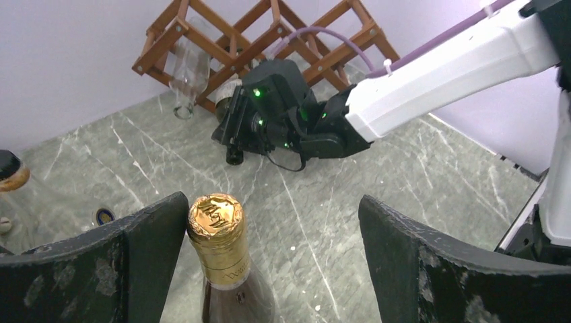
Query: What is the distance between the camera and the gold-foil bottle @ 215,235?
Result: It's about 13.3 cm away.
Query: Align with the gold-foil bottle @ 215,235: left or right?
Result: Hmm, left.
